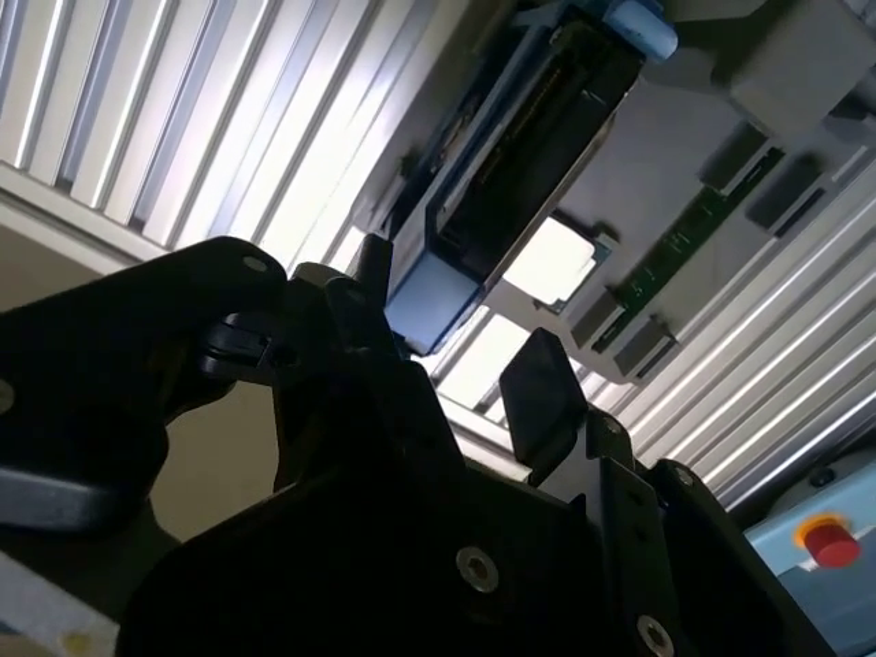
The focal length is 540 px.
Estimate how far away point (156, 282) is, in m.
0.087
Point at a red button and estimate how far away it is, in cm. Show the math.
Location: (831, 546)
Edges: (813, 558), (850, 533)
Size in pixels = √((850 - 813)² + (558 - 533)²) = 45 px
Real size ≈ 2.8 cm
Depth = focal length · real size / size in pixels = 540 · 2.8 / 45 = 33.6 cm
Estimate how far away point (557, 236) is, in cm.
28.7
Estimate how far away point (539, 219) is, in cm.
14.9
